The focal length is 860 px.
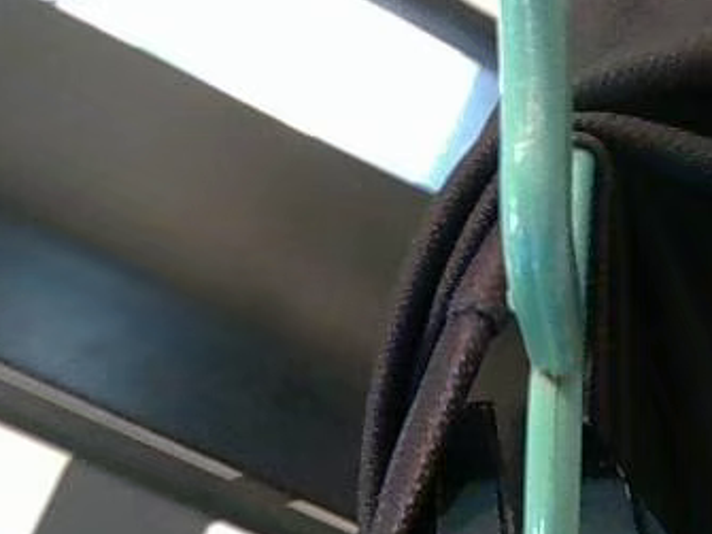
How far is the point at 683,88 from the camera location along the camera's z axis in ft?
0.330

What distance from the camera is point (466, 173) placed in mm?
100

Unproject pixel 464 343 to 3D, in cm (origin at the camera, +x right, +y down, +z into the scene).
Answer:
(1.0, 0.7, 8.0)

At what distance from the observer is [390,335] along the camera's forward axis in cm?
10.3

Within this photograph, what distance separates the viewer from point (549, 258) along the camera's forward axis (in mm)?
64

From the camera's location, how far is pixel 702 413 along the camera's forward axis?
0.117m

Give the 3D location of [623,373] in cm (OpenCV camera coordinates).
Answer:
(3.3, 1.3, 10.3)

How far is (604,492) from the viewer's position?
0.076 m

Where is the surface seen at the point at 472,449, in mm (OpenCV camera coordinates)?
(11, 18, 80)

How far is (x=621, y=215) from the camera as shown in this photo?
0.333 feet

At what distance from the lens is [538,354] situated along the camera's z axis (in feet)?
0.224

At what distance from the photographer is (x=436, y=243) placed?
0.102 metres
